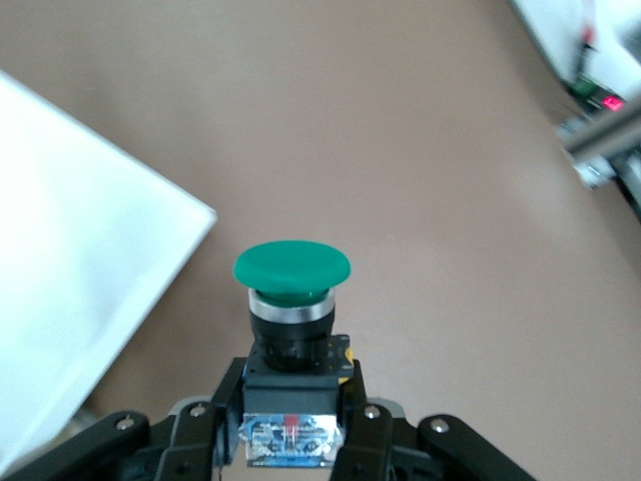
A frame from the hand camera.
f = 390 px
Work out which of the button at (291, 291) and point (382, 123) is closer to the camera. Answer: button at (291, 291)
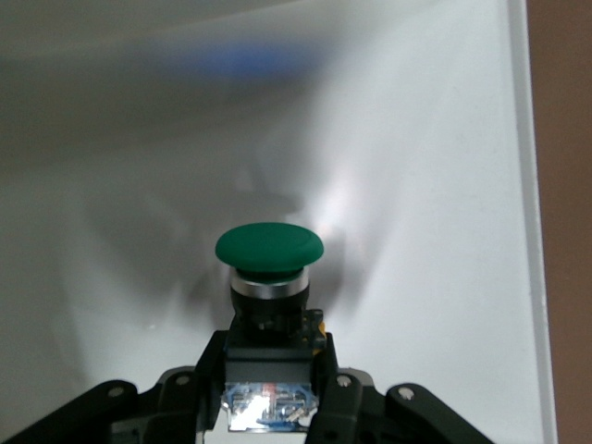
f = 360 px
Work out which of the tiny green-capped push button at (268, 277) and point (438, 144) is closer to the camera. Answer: tiny green-capped push button at (268, 277)
